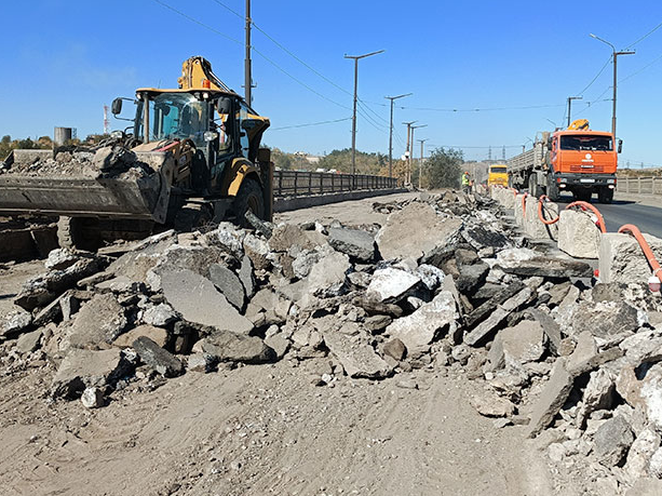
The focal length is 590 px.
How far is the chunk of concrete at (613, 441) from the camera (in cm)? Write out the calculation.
Edge pixels: (615, 415), (615, 466)
Real size ~ 27.6 cm
Size in the image = 466 - 415 = 51 px
Depth = focal length * real size / size in the image = 590 * 27.6 / 51 = 319.3 cm
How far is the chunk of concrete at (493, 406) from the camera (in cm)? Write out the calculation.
Edge pixels: (470, 401), (515, 410)
Real size ~ 31.5 cm
Size in the image = sqrt((515 - 470)**2 + (410 - 401)**2) = 46 px
Depth = focal length * real size / size in the image = 590 * 31.5 / 46 = 404.0 cm
